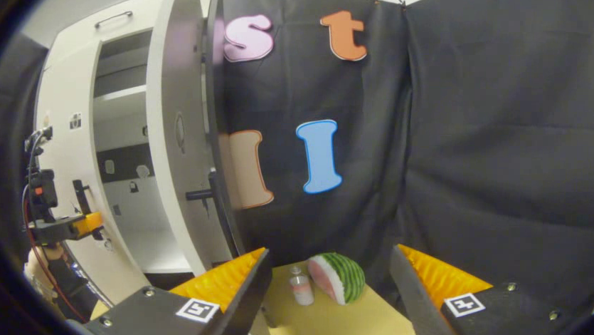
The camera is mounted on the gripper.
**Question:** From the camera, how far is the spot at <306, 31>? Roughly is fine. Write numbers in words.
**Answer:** Sixty-five centimetres

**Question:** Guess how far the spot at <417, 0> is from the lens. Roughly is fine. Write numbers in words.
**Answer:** Sixty centimetres

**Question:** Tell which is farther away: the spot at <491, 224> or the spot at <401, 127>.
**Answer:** The spot at <401, 127>

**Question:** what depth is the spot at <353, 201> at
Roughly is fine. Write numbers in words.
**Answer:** Seventy-eight centimetres

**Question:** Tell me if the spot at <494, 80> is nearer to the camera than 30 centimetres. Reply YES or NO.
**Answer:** NO

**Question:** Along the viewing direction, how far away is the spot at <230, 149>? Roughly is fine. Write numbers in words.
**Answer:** Sixty-eight centimetres

